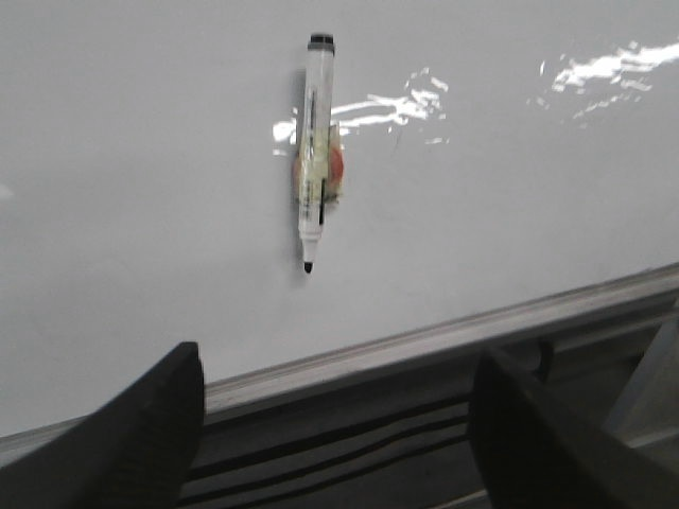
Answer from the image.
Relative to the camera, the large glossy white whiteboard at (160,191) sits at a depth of 31 cm.
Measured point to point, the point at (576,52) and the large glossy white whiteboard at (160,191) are 27 cm apart.
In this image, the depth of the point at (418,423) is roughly 47 cm.
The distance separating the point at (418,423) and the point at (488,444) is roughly 40 cm.
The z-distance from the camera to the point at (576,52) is 34 cm.
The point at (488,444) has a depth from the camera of 10 cm.
